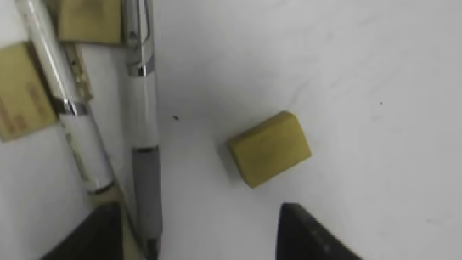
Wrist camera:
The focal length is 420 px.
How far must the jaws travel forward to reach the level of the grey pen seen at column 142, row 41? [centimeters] 6.6
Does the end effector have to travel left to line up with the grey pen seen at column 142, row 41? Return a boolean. true
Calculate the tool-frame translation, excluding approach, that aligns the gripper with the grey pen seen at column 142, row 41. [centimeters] left by 2.2; up by 4.6
